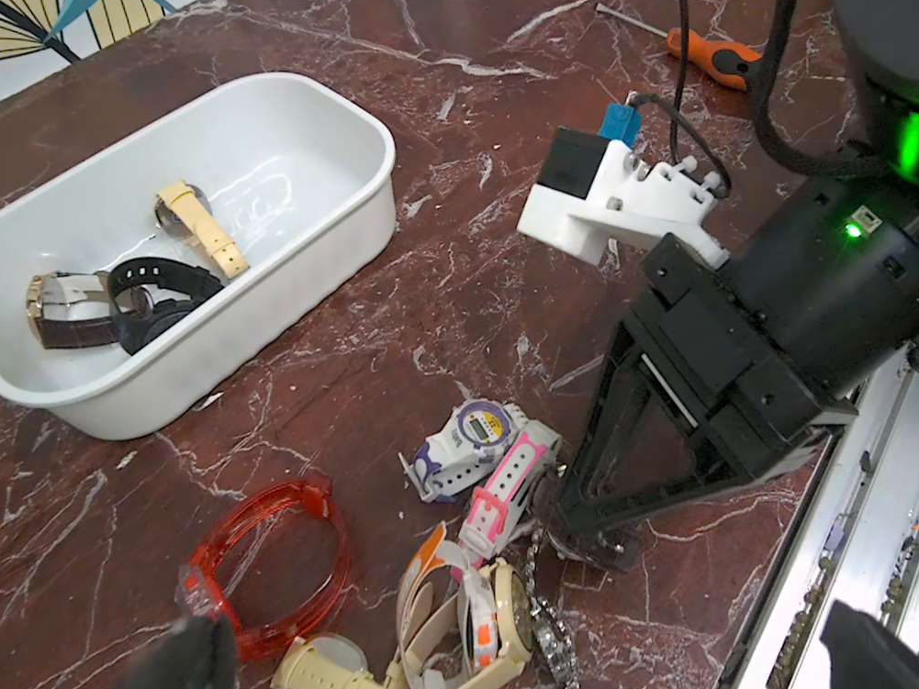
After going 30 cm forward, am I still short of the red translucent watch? no
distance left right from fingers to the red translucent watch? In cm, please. Approximately 11.2 cm to the left.
